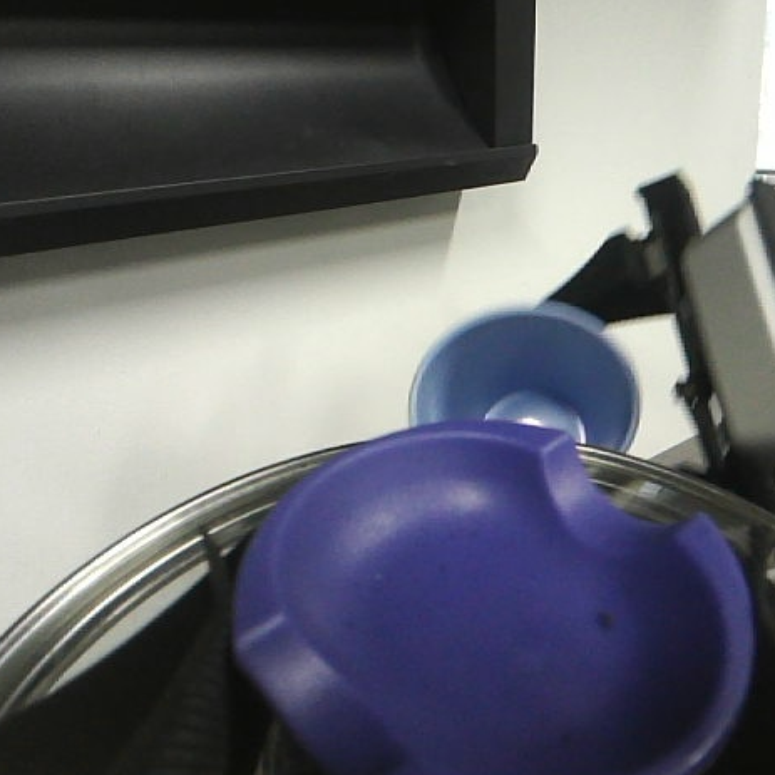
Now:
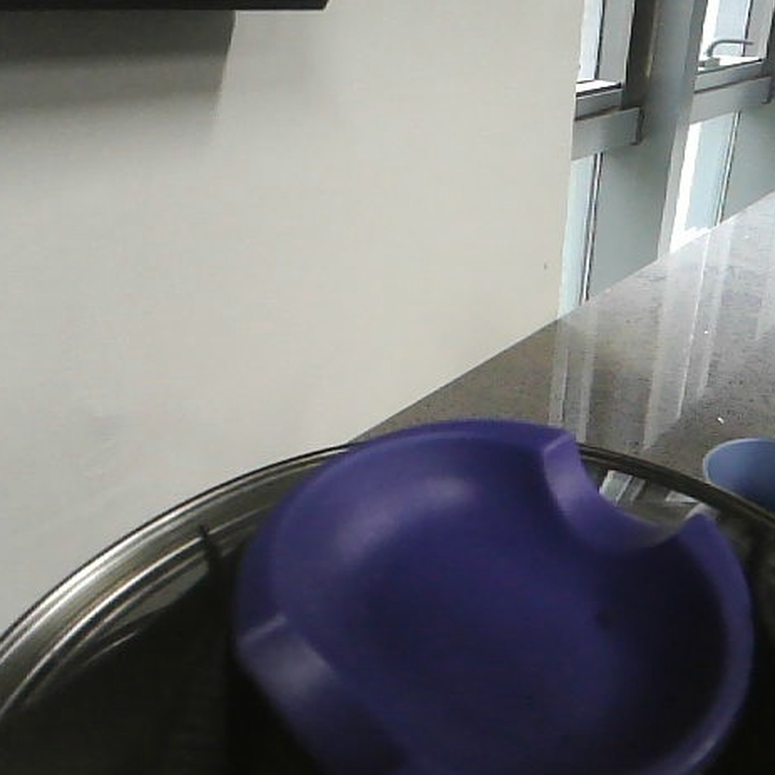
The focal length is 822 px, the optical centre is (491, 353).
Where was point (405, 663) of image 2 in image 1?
moved
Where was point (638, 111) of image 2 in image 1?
out of view
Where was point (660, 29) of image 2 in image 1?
out of view
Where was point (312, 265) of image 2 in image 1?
hidden
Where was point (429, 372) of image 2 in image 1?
hidden
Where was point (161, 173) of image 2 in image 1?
[409, 302]
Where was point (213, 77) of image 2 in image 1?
[446, 231]
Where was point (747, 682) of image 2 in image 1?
on the gripper
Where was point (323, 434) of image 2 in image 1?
hidden
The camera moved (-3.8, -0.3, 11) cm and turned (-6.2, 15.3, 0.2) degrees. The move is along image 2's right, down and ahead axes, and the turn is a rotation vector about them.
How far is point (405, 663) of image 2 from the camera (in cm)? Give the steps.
Same point in image 1: it moved, so can't triangulate
Depth by eye ~ 10.4 cm
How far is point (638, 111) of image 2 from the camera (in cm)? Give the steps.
Same point in image 1: out of view, so can't triangulate
Depth by eye ~ 152.9 cm
